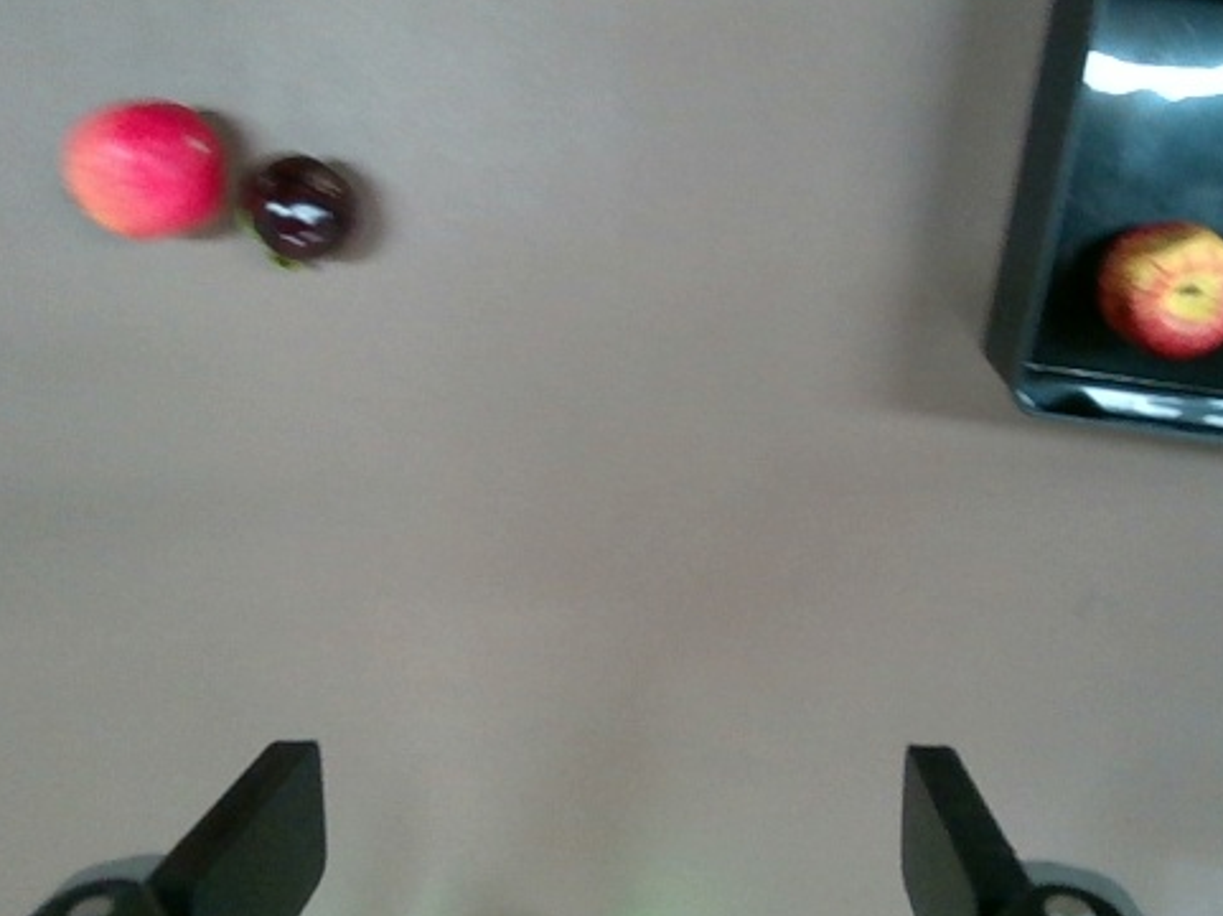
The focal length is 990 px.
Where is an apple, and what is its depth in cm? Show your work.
Pixel: (1170, 286)
Edge pixels: (1175, 222), (1175, 357)
Apparent size = 357 - 222 = 135 px
Actual size: about 7.1 cm
Distance from the camera = focal length * actual size / apparent size = 990 * 7.1 / 135 = 52.1 cm
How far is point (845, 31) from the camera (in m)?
0.552
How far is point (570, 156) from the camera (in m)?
0.573
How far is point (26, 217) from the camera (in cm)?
59.5
